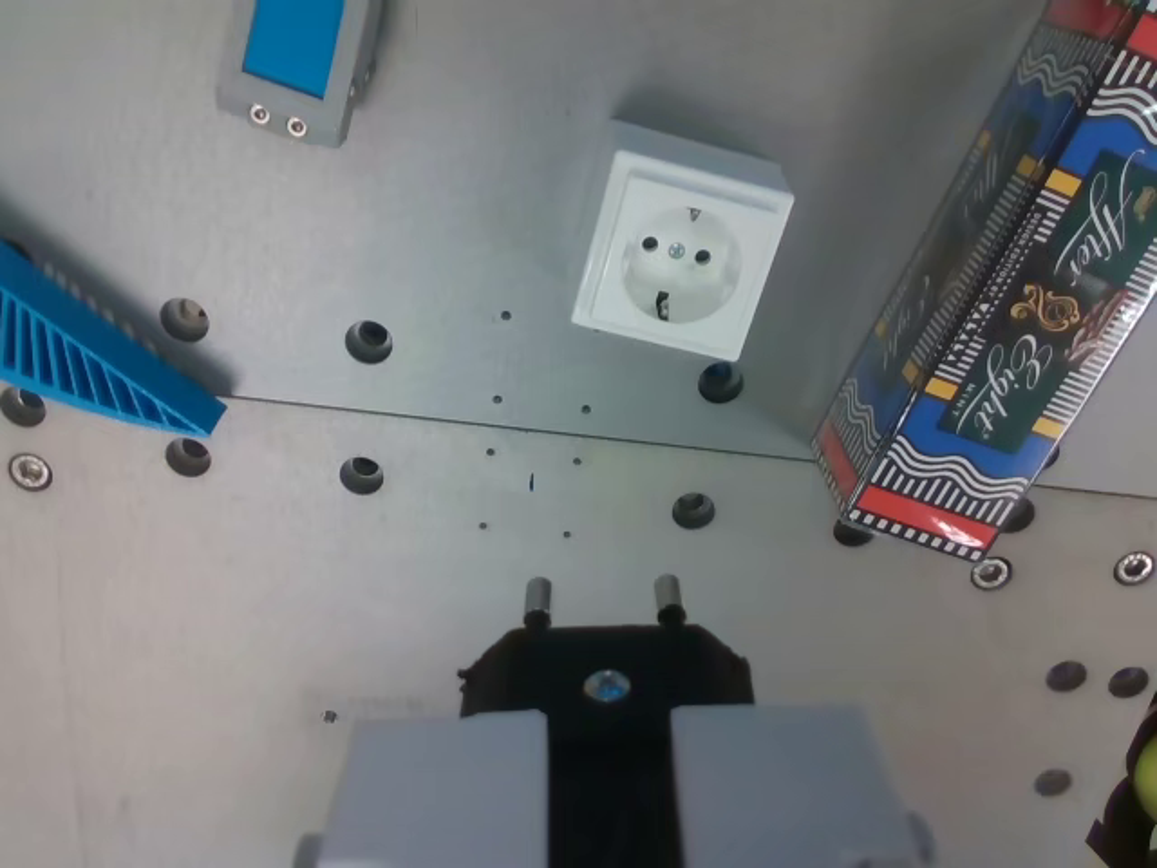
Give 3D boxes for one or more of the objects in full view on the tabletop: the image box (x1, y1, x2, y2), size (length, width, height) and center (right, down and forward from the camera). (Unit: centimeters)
- white power socket: [571, 121, 794, 362], [6.2, 6.2, 5.1], [3.2, -7.0, 38.5] cm

